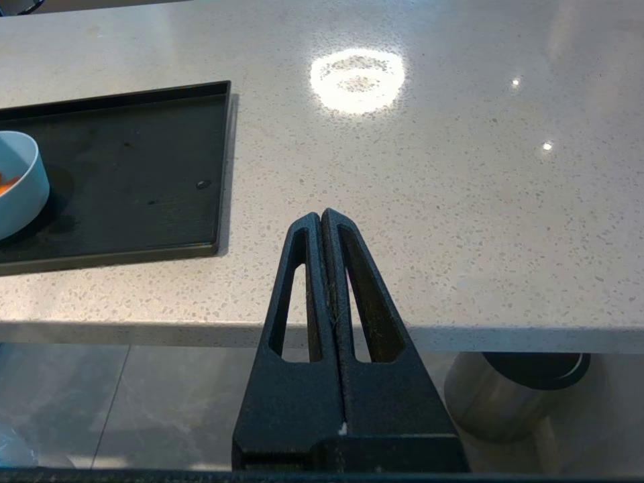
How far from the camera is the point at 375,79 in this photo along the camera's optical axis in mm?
485

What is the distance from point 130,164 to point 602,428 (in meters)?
0.910

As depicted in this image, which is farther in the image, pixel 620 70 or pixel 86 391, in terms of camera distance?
pixel 86 391

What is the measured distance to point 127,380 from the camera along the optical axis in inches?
41.65

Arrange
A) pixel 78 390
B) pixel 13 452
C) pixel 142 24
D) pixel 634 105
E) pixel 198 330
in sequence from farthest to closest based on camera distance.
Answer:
1. pixel 78 390
2. pixel 13 452
3. pixel 142 24
4. pixel 634 105
5. pixel 198 330

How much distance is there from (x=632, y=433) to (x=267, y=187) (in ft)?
2.506

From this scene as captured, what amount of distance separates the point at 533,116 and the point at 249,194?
284mm

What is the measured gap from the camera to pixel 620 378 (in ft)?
2.541

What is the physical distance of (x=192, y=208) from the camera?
0.366 meters

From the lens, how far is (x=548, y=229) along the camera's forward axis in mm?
344

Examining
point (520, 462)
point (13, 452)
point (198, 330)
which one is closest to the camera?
point (198, 330)

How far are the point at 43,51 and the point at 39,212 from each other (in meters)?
0.353

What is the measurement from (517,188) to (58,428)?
1124 mm

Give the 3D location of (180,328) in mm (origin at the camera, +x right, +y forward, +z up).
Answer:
(-100, 298, -62)

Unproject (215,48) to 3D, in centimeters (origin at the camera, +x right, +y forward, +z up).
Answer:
(-14.0, 55.2, 25.1)

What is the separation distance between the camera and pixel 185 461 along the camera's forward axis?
938mm

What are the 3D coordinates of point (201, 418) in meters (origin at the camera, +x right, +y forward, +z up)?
(-0.286, 0.992, -0.420)

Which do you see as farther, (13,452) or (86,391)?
(86,391)

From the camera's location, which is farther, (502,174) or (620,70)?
(620,70)

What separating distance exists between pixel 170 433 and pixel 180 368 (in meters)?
0.158

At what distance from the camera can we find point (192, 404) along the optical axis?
3.326 feet

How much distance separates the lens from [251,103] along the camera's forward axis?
0.468m

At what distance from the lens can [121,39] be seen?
1.927 ft
